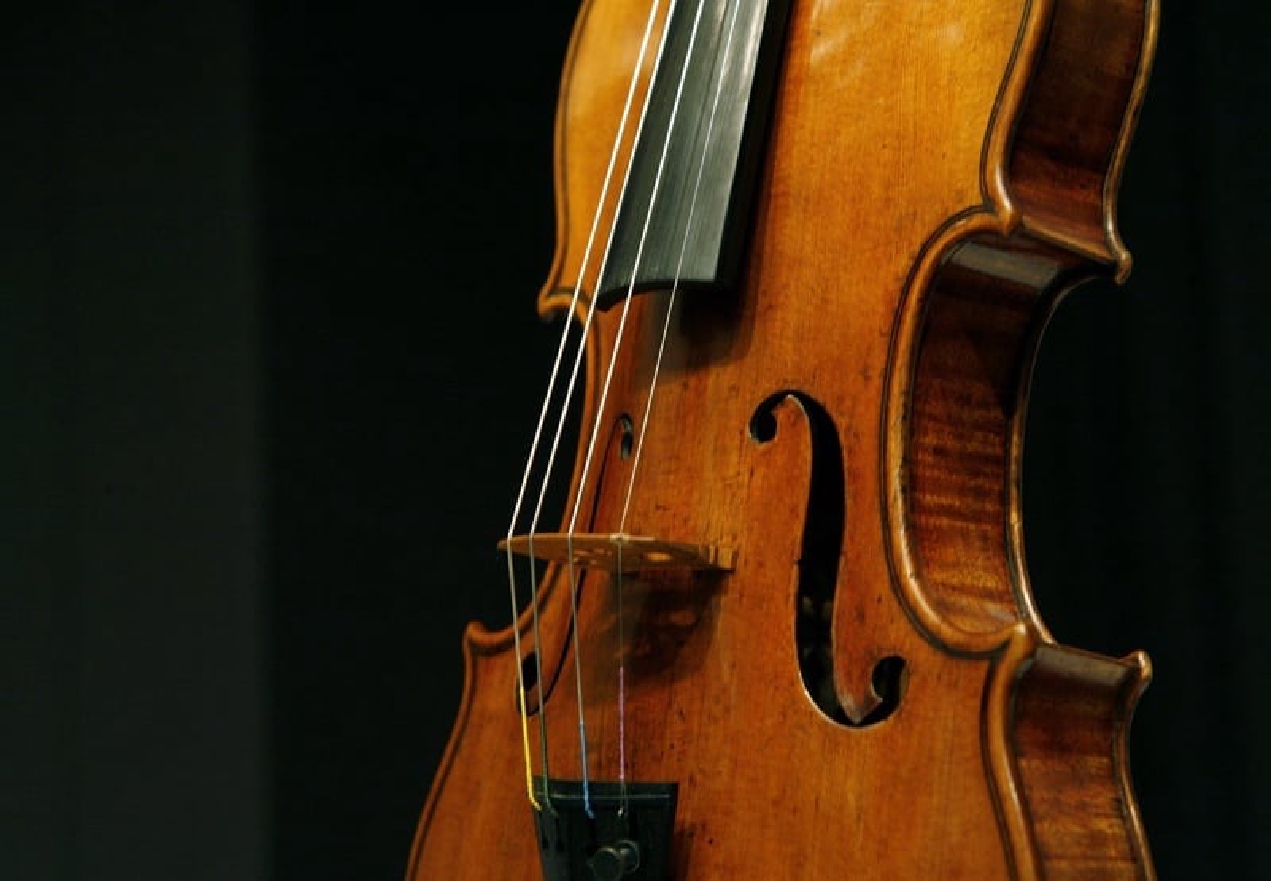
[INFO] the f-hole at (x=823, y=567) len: 7 centimeters
